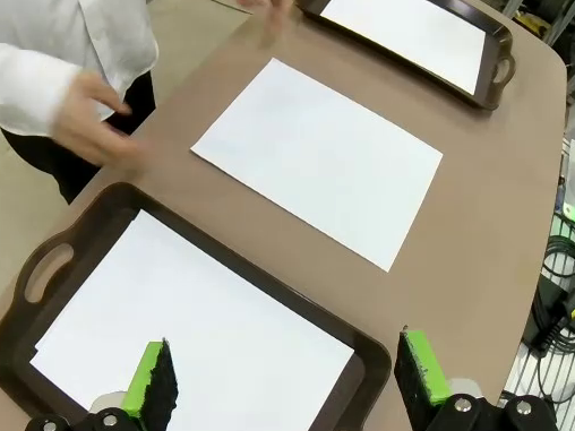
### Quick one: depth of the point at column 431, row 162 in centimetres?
56.9

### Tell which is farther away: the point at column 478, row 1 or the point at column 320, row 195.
point at column 478, row 1

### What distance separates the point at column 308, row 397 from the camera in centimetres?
41.5

